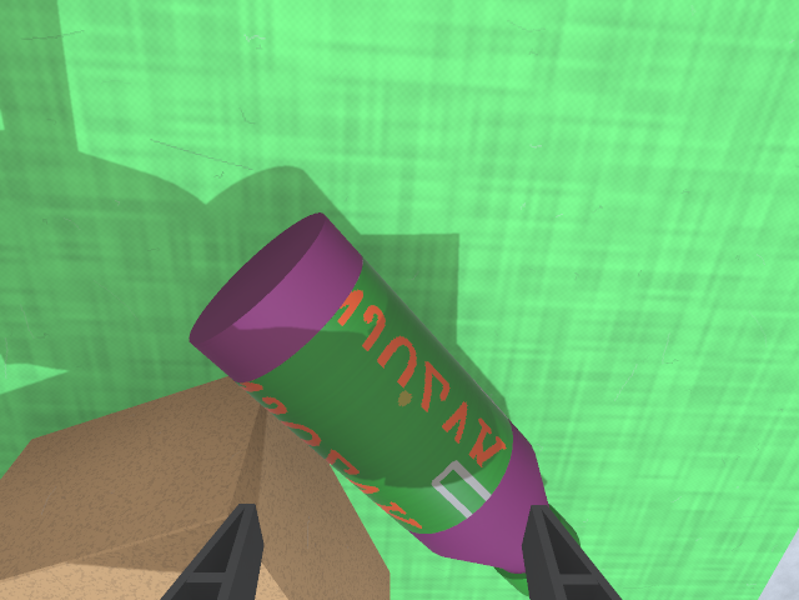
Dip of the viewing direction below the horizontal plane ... 62°
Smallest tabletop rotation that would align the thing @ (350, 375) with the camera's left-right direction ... 52°
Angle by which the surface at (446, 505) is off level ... 5°
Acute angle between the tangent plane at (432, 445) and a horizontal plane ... 26°
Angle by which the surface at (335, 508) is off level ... 90°
